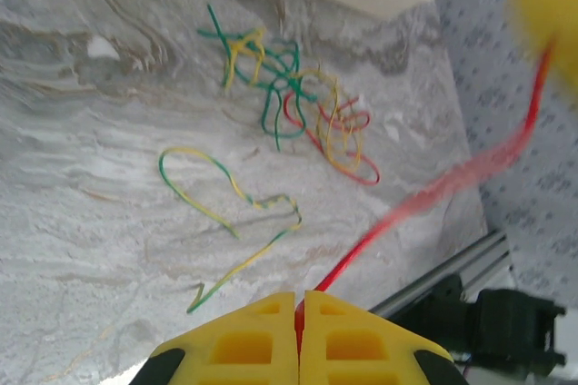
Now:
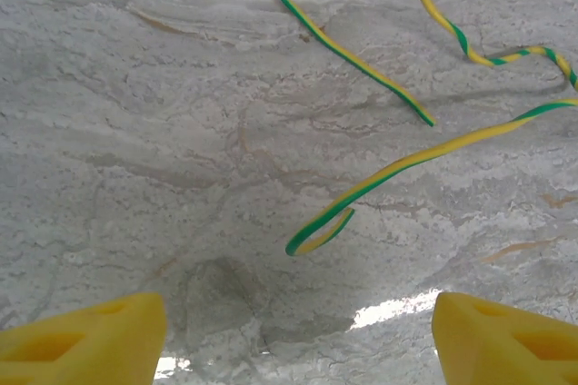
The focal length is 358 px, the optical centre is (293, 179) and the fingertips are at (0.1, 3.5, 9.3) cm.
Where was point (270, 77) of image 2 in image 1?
[160, 221]
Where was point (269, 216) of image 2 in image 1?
[161, 294]
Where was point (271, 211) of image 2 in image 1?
[162, 291]
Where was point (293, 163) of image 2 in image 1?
[173, 264]
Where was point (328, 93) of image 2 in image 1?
[189, 226]
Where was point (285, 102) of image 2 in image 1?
[168, 233]
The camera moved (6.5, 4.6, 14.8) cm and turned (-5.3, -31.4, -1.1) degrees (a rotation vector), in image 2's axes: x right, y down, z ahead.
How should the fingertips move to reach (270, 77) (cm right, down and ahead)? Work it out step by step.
Same point in image 1: (160, 221)
Lens distortion: small
With the camera's turn undone = (160, 221) rotated by (5.3, 31.4, 1.1) degrees = (363, 185)
Shift in y = 185 − 77 = 108 px
Pixels from centre = 185 − 179 = 6 px
Depth = (focal length × move down − pixels from centre × move ahead) / shift = (358 × 4.6 − 6 × 14.8) / 108 = (1646.8 − 88.8) / 108 = 1558 / 108 = 14.4 cm
Right of the camera = (x − centre x) × depth / focal length = (270 − 293) × 14.4 / 358 = -0.9 cm
Down from the camera = (y − centre y) × depth / focal length = (77 − 179) × 14.4 / 358 = -4.1 cm
Offset = (right, down, depth) − fingertips = (-0.9, -4.1, 14.4) − (0.1, 3.5, 9.3) = (-1.0, -7.6, 5.1) cm
Between the fingers? no
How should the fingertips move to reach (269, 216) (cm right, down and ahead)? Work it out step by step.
Same point in image 1: (161, 294)
Lens distortion: small
With the camera's turn undone = (161, 294) rotated by (5.3, 31.4, 1.1) degrees = (363, 253)
Shift in x = 363 − 269 = 94 px
Pixels from centre = 363 − 293 = 70 px
Depth = (focal length × move right − pixels from centre × move ahead) / shift = (358 × 6.5 − 70 × 14.8) / 94 = (2327 − 1036) / 94 = 1291 / 94 = 13.7 cm
Right of the camera = (x − centre x) × depth / focal length = (269 − 293) × 13.7 / 358 = -0.9 cm
Down from the camera = (y − centre y) × depth / focal length = (216 − 179) × 13.7 / 358 = 1.4 cm
Offset = (right, down, depth) − fingertips = (-0.9, 1.4, 13.7) − (0.1, 3.5, 9.3) = (-1.0, -2.1, 4.4) cm
Between the fingers? no
